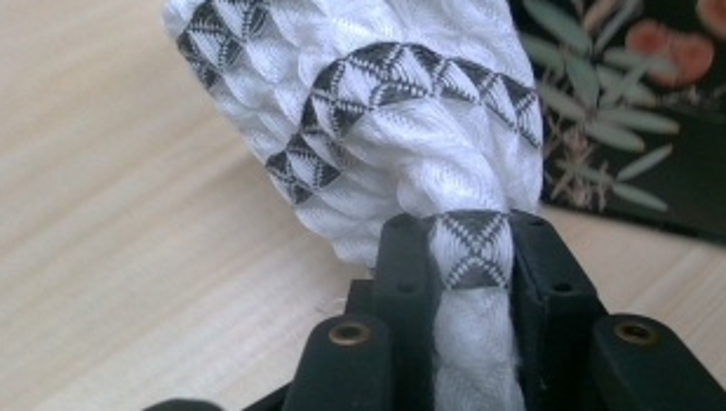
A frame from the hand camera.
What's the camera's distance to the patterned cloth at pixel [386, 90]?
8.7 centimetres.

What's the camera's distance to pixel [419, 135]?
8.5 centimetres.

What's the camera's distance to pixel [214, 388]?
15.3 centimetres.

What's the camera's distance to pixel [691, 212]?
15.5 centimetres.

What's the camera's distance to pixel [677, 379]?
5.6 centimetres.

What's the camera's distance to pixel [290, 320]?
16.1 centimetres.

